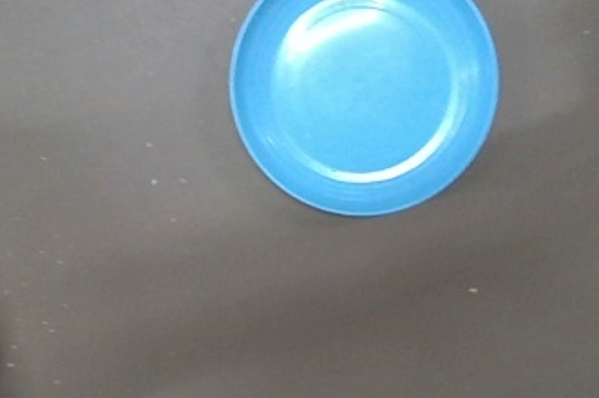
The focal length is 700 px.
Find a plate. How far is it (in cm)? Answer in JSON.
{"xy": [364, 71], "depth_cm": 53.4}
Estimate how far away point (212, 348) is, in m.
0.57
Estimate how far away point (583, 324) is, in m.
0.56
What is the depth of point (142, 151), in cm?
55.7
